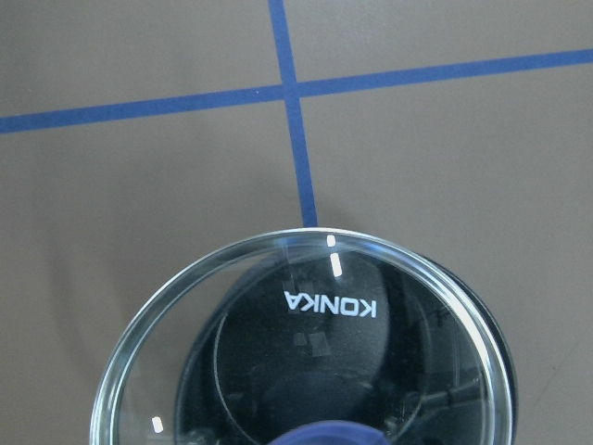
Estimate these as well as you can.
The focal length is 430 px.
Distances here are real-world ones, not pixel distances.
> how far apart the spot at pixel (44, 310) and the spot at pixel (44, 336)
1.7 cm
> Is the spot at pixel (32, 280) at a shallower depth than the spot at pixel (439, 409)? Yes or no?
No
> Checking: how far is the spot at pixel (44, 336) from my camera right now?
27.4 cm
> Based on this photo, what's the distance between the spot at pixel (526, 200) and the spot at pixel (492, 51)?
10.8 cm
> Determine whether the spot at pixel (215, 245) is located at a distance greater than 50 cm from the camera. Yes or no?
No
> camera to the spot at pixel (44, 310) distance pls
27.3 cm
> At what distance from the camera does the spot at pixel (492, 51) appear?
30.1 cm
> Give me the range from the camera to the spot at pixel (526, 200).
30.9 cm
